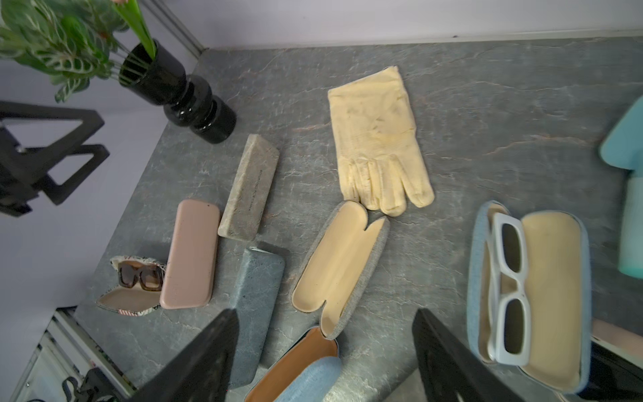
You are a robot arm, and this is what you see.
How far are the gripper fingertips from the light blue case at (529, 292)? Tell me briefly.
0.277 meters, roughly.

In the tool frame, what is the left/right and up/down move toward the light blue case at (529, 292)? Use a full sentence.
It's 0.226 meters right and 0.111 meters down in the gripper's frame.

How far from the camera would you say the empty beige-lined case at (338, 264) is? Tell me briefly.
Approximately 0.326 meters.

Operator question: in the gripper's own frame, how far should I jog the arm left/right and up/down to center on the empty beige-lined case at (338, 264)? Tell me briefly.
It's 0.022 meters right and 0.141 meters down.

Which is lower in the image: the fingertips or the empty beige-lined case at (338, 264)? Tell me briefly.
The fingertips are lower in the image.

